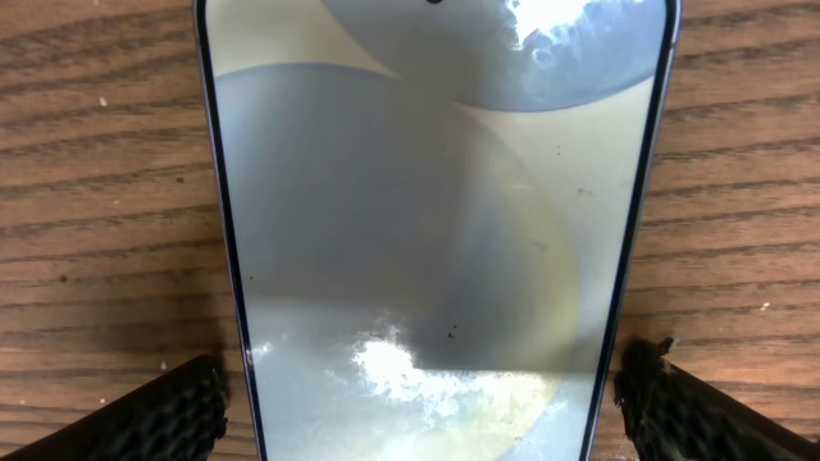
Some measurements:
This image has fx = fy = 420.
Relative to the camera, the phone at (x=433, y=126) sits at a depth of 7 centimetres.
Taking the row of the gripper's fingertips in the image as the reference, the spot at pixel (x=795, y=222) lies above it.
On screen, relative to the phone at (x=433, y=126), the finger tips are lower.
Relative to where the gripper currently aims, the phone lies 0 centimetres to the right and 6 centimetres up.
